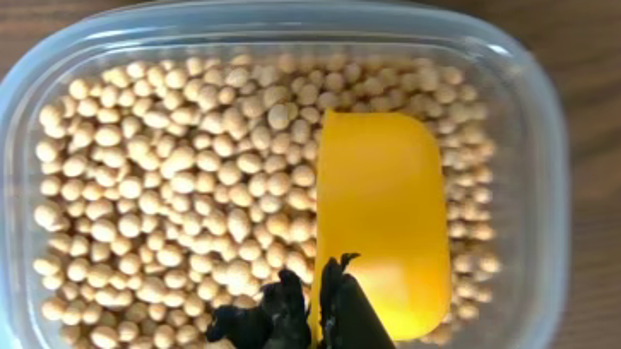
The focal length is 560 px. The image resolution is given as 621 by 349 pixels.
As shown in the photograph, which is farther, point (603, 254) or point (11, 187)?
point (603, 254)

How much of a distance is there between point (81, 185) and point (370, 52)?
0.09 meters

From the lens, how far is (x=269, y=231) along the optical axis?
0.17 metres

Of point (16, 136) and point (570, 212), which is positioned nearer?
point (16, 136)

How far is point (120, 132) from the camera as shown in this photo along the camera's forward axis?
16.1cm

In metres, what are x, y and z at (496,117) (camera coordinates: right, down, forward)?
(0.057, -0.018, 0.171)

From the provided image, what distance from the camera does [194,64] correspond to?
0.524 ft

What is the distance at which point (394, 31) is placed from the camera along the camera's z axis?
0.15 metres

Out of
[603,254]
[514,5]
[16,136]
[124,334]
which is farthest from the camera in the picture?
[603,254]

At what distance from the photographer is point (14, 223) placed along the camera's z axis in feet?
0.48

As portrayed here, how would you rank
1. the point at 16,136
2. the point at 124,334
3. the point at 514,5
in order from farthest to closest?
the point at 514,5 > the point at 124,334 > the point at 16,136

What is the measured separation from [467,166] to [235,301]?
8.5cm

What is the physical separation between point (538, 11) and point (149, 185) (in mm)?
172

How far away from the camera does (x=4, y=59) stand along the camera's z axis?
20.3 centimetres

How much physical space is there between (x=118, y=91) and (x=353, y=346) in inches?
4.58

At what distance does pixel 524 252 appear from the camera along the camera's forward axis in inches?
6.71

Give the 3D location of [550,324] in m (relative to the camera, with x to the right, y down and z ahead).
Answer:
(0.069, 0.043, 0.166)

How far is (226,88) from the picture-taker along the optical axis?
0.536ft

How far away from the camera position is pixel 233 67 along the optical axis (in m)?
0.16

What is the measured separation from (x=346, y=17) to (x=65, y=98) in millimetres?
82

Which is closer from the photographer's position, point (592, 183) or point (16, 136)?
point (16, 136)

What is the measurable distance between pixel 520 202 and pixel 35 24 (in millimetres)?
183

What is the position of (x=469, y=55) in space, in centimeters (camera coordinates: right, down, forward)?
(4.6, -3.5, 16.0)
